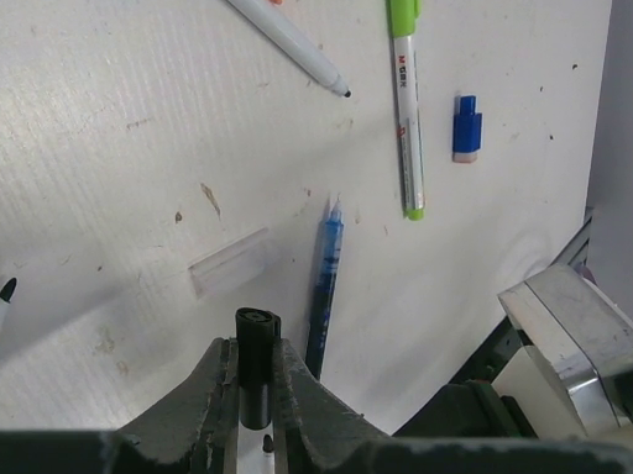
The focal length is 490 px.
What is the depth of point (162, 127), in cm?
16.8
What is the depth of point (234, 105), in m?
0.19
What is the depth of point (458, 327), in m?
0.38
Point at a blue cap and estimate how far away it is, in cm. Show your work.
Location: (466, 121)
Endpoints: (467, 95), (467, 152)
Apparent size = 152 - 95 = 57 px
True size ≈ 3.4 cm
Depth = focal length × true size / apparent size = 490 × 3.4 / 57 = 29.2 cm
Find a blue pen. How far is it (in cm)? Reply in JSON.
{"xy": [334, 226], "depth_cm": 23.6}
